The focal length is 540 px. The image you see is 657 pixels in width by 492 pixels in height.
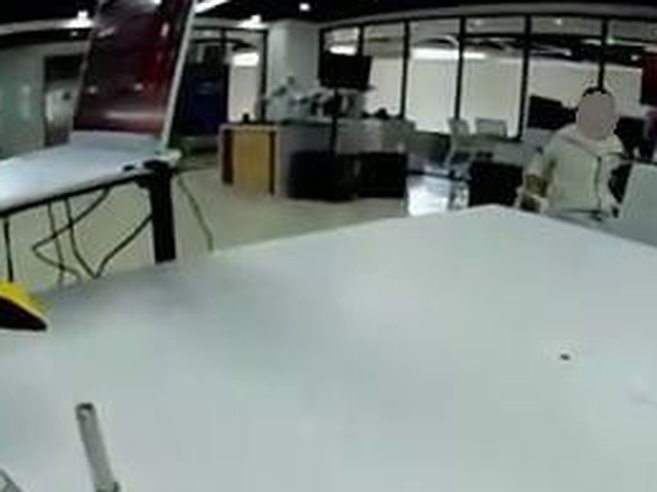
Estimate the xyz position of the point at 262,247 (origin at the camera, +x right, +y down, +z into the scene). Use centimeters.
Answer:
(-9.6, 0.0, 78.8)

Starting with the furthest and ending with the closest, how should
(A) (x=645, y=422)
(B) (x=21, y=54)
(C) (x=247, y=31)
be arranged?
(C) (x=247, y=31) → (B) (x=21, y=54) → (A) (x=645, y=422)

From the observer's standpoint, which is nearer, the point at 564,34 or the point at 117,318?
the point at 117,318

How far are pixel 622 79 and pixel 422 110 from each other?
2.296 m

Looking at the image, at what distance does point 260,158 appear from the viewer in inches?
207.76

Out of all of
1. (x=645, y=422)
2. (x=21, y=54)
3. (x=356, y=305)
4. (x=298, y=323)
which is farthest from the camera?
(x=21, y=54)

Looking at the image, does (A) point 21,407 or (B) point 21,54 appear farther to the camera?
(B) point 21,54

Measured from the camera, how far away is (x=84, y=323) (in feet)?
1.691

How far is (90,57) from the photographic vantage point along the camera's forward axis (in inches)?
30.11

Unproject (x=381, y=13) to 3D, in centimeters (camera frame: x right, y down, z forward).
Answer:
(57.9, -276.4, 593.7)

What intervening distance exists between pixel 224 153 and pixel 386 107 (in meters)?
1.936

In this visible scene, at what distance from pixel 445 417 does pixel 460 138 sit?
5.540m

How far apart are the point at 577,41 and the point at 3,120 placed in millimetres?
6158

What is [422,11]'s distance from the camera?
5.814m

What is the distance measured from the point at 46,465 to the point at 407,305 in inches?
15.37

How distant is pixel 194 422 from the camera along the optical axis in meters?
0.345

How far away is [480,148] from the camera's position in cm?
536.2

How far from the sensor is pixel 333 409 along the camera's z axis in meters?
0.364

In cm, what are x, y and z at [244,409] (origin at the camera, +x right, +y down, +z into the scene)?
(-6.0, 11.3, 36.4)

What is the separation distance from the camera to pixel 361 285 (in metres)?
0.623

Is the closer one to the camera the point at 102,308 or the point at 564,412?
the point at 564,412

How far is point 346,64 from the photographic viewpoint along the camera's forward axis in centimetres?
503.8

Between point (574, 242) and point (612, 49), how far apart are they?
17.455 ft
